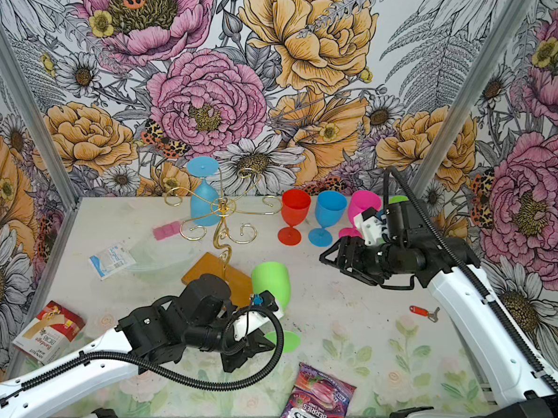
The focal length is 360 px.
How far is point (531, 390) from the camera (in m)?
0.41
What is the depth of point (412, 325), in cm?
94.4
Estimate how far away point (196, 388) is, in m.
0.45
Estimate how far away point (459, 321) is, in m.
0.50
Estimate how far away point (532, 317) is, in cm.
80.0
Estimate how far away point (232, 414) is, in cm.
80.6
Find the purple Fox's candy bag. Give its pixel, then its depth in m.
(314, 412), 0.786 m
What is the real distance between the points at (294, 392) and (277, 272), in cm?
29.5
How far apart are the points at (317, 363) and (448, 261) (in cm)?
47.7
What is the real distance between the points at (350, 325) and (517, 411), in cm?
55.5
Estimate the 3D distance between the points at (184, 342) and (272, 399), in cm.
40.2
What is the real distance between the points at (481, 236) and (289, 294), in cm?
60.2
